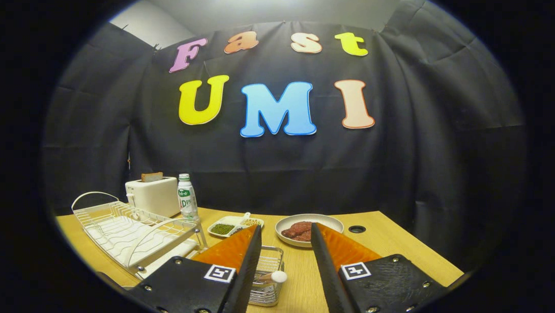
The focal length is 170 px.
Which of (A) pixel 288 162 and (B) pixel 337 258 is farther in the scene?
(A) pixel 288 162

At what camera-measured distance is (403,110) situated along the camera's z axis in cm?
62.3

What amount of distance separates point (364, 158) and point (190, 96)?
0.951 meters

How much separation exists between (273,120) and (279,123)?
0.033 metres

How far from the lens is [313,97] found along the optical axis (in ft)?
2.316

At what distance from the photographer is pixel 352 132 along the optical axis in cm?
68.0

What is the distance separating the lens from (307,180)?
2.256ft

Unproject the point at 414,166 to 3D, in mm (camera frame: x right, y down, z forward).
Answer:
(648, 52, 593)

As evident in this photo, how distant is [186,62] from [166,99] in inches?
12.00

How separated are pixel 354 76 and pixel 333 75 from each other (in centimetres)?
11.7

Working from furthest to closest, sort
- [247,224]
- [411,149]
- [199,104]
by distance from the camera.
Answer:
[199,104]
[411,149]
[247,224]

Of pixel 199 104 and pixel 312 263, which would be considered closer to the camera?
pixel 312 263

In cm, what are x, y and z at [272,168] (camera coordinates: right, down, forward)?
(-2.2, 5.8, 70.4)

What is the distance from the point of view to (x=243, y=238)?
115mm

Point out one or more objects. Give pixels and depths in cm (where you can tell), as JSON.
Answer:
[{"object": "table", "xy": [394, 240], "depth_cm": 29.7}, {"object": "white divided dish", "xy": [234, 224], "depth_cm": 48.6}, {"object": "small wire basket", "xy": [268, 263]}, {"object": "plastic bottle", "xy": [186, 198], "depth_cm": 46.2}, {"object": "pale round plate", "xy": [330, 222], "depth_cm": 47.9}, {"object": "white wire dish rack", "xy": [127, 231]}]

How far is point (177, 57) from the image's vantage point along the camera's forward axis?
2.622ft

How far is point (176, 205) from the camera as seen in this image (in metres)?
0.533

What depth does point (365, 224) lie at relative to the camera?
17.99 inches
